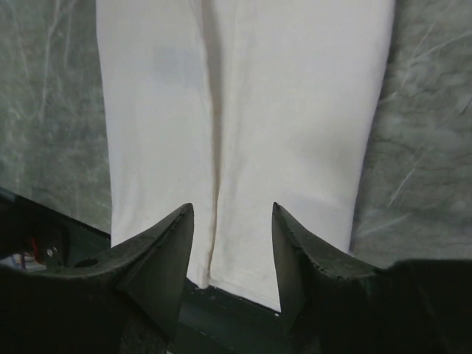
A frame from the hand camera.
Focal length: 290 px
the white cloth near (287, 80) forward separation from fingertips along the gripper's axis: 4.0 in.
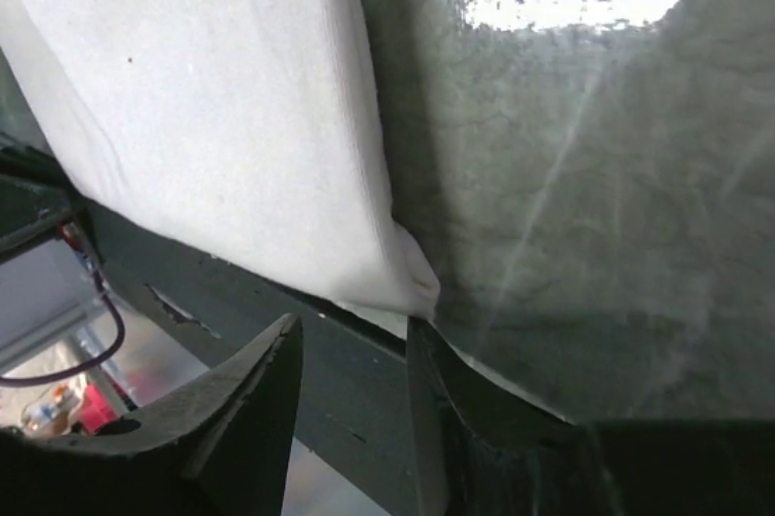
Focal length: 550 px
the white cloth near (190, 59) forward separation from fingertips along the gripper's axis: 2.2 in.
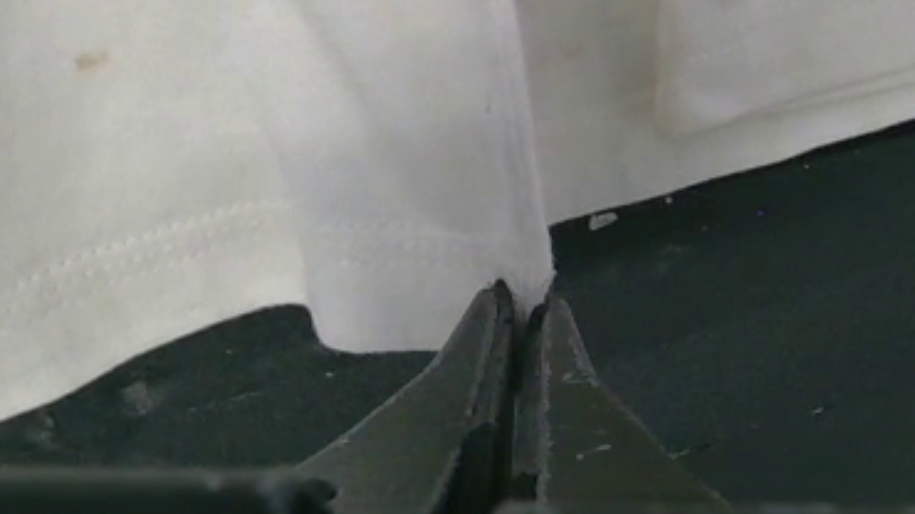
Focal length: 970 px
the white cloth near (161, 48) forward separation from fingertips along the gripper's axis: 1.2 in.
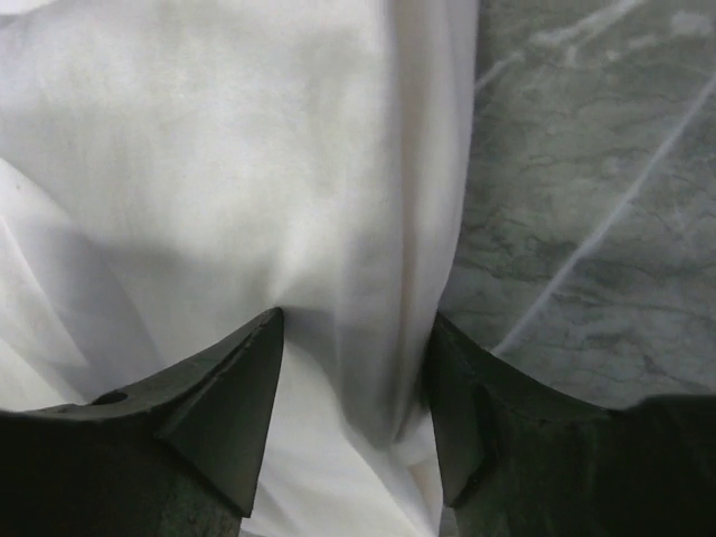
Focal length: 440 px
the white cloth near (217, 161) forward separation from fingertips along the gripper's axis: 1.7 in.
